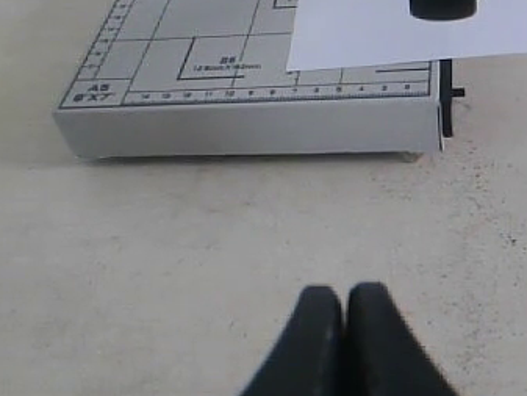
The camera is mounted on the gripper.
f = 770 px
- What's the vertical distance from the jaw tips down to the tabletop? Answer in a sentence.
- I'd estimate 15.1cm.
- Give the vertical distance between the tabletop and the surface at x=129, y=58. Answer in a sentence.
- It's 3.8cm up.
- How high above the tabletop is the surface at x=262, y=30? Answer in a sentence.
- Its height is 3.8cm.
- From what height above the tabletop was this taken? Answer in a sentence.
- The camera is at 25.6cm.
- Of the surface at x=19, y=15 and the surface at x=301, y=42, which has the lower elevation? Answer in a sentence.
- The surface at x=19, y=15 is lower.
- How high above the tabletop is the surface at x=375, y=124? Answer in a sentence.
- It's 2.5cm up.
